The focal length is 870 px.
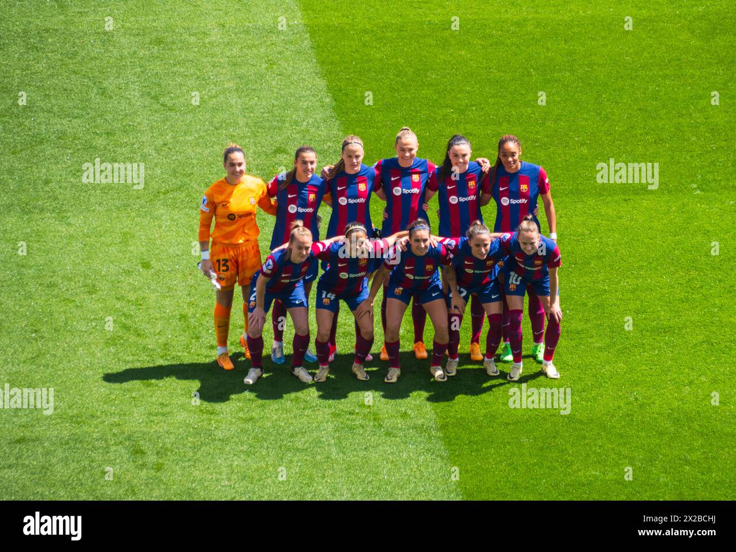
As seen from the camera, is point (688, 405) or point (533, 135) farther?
point (533, 135)

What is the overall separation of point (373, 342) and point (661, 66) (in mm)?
7857

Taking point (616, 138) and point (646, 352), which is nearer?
point (646, 352)

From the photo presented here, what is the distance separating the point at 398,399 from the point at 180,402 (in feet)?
7.22

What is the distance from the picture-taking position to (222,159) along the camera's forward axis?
12.6m

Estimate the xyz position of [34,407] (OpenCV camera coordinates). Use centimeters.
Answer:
(-331, 130, 859)

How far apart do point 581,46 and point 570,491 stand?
29.6ft

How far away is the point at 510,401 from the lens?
28.9 feet

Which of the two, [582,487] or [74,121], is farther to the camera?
[74,121]

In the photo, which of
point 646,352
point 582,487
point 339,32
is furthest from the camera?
point 339,32

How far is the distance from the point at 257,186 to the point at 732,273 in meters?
5.94

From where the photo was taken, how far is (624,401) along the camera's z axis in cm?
881

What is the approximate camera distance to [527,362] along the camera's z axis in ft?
31.1

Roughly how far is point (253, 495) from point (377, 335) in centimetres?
295

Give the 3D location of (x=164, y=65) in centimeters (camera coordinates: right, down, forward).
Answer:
(-323, -334, 1376)

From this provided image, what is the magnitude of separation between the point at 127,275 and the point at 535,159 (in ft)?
19.7

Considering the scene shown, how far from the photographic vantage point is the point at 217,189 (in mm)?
8862

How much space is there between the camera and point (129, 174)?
40.2ft

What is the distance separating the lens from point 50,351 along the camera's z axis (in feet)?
30.8

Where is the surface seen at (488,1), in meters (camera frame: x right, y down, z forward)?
(2.14, -4.86, 15.32)

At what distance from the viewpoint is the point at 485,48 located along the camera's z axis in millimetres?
14450

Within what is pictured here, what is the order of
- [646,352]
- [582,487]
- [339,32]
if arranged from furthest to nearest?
1. [339,32]
2. [646,352]
3. [582,487]

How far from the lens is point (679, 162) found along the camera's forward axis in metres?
12.5
